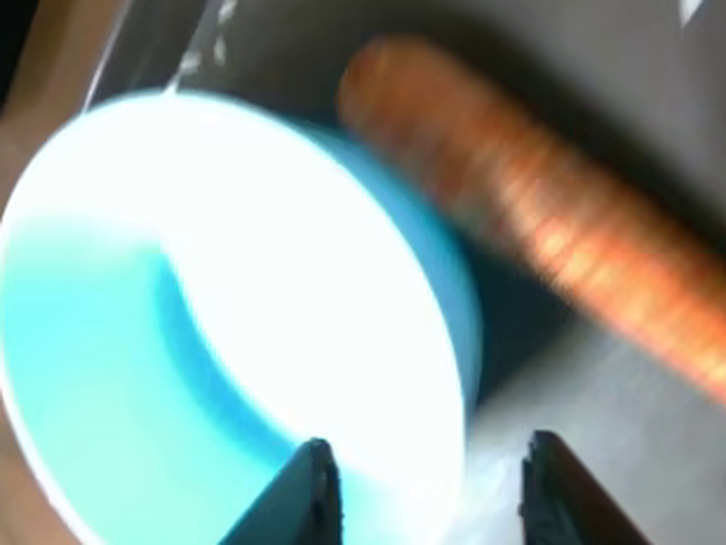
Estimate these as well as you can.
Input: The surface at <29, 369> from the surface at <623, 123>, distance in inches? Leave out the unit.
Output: 6
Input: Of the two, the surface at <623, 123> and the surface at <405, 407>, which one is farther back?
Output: surface at <405, 407>
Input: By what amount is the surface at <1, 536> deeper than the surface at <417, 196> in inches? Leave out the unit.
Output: 6
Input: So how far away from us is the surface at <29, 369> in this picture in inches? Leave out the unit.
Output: 7
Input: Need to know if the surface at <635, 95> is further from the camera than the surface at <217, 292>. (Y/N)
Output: N
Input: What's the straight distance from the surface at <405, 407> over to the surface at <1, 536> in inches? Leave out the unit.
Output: 8
